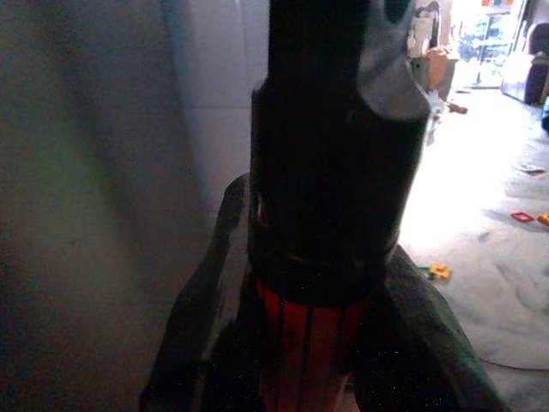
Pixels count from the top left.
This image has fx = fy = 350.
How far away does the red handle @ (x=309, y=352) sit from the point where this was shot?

~6.4cm.

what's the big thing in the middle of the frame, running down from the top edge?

a black cylindrical object with a red lower part

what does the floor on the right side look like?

It's a pale, brightly lit floor with a few small colorful items scattered on it.

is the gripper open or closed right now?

It looks closed around something, though the dark image makes it hard to be certain.

